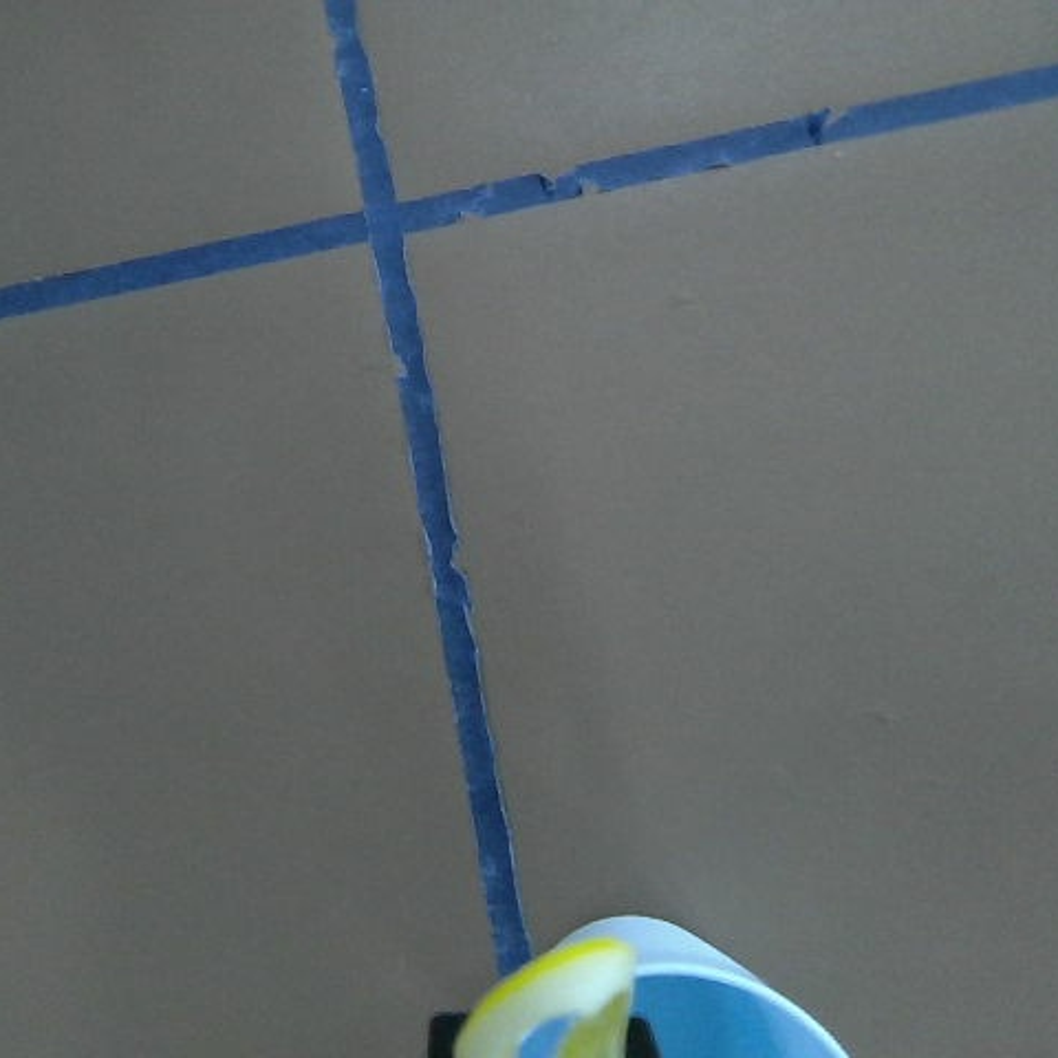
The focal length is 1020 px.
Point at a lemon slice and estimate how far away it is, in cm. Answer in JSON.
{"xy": [580, 981], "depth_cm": 13.8}
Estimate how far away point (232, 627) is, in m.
0.289
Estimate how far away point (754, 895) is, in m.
0.268
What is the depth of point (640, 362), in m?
0.289
